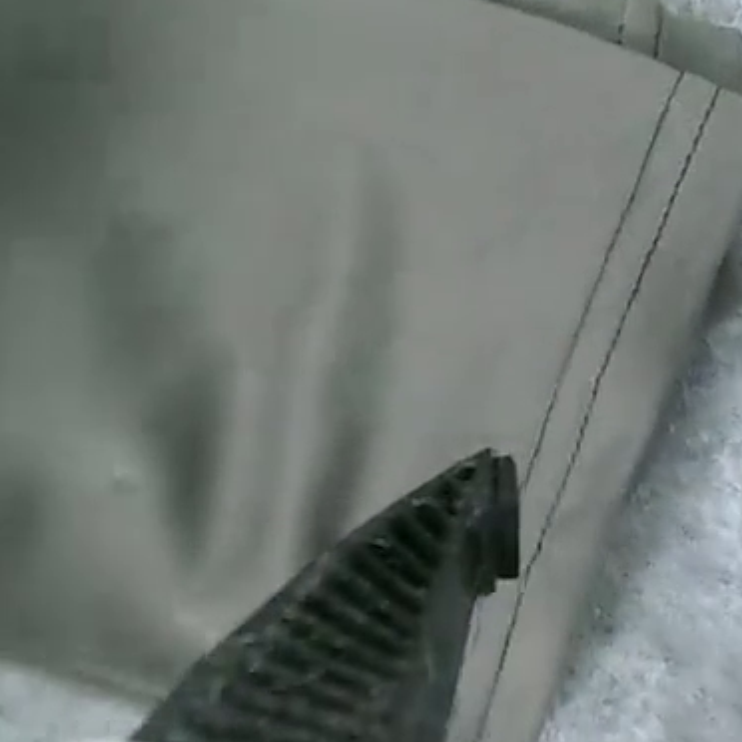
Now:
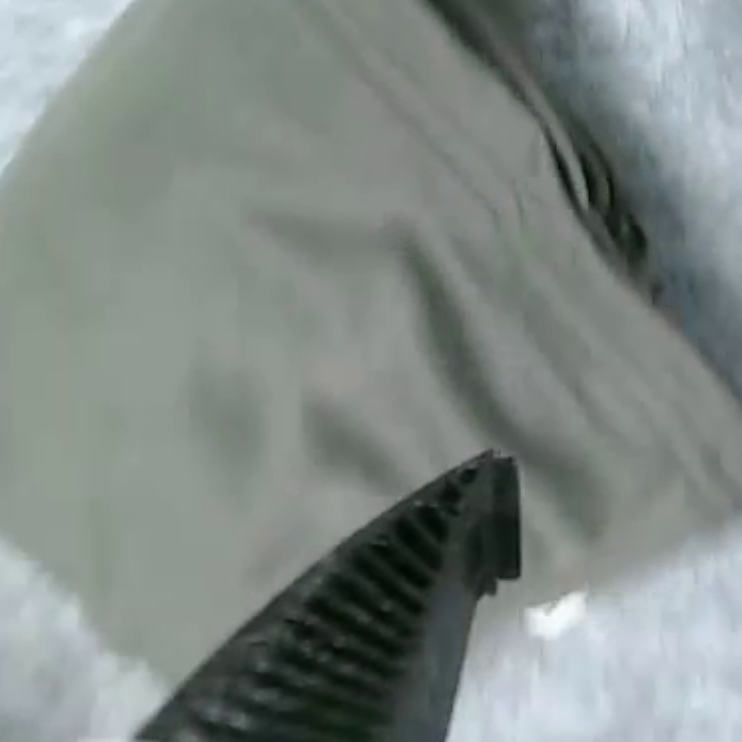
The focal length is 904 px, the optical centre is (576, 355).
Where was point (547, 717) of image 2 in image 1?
hidden
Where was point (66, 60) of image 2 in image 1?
out of view
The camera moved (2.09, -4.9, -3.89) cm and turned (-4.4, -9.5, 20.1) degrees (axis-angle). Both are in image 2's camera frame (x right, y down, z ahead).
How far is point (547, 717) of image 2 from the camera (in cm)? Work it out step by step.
Same point in image 1: hidden, so can't triangulate
Depth ≈ 24.6 cm
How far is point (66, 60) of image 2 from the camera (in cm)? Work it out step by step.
Same point in image 1: out of view, so can't triangulate
Depth ≈ 20.8 cm
